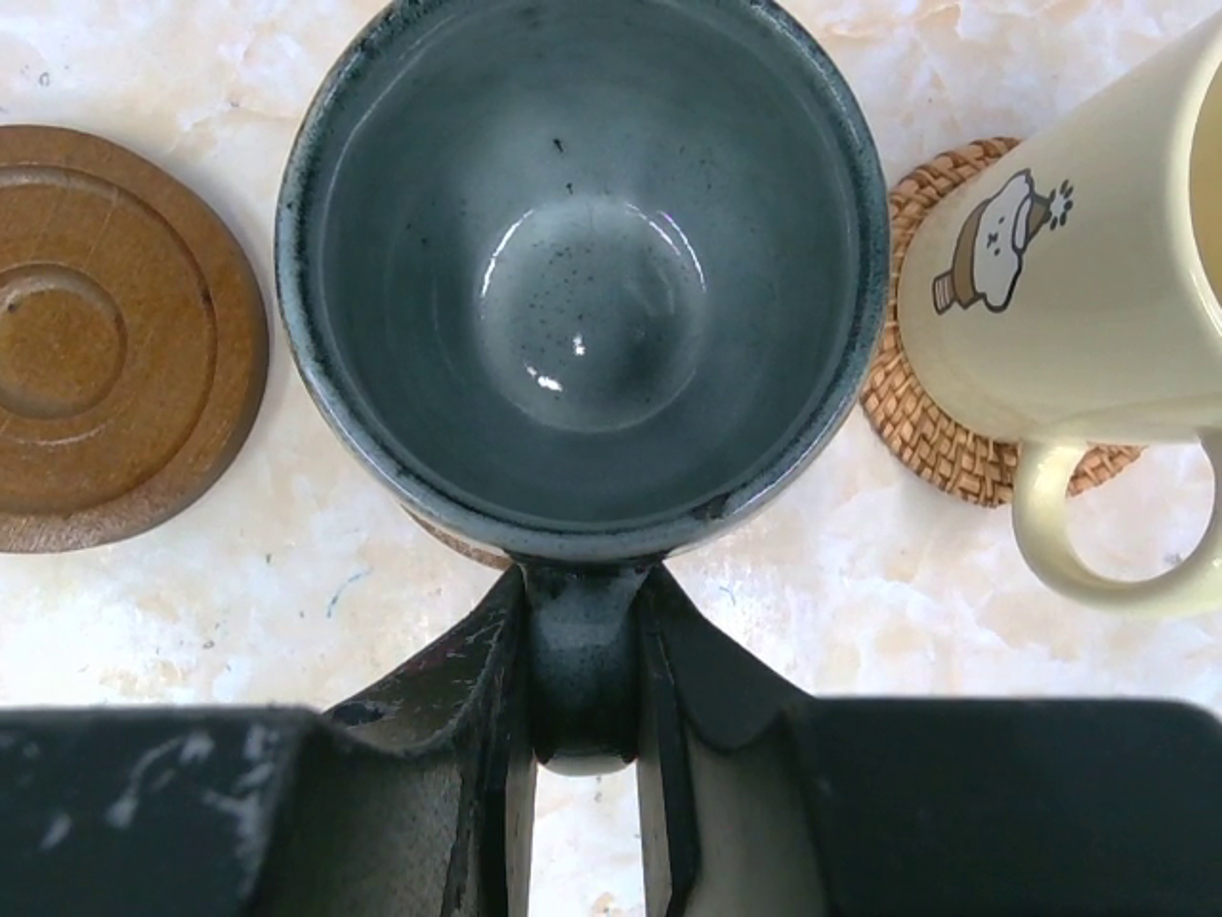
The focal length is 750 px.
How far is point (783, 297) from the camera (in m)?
0.120
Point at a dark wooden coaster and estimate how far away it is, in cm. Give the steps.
Position in the image: (134, 319)
Edges: (134, 155), (134, 533)
Span in the image = 533 - 155 = 378 px
Real span ≈ 9.7 cm
Depth = focal length × real span / span in the image = 750 × 9.7 / 378 = 19.2 cm
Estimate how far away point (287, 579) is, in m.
0.205
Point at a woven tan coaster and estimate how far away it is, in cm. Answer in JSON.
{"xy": [974, 467], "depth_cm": 21.6}
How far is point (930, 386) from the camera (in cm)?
20.9
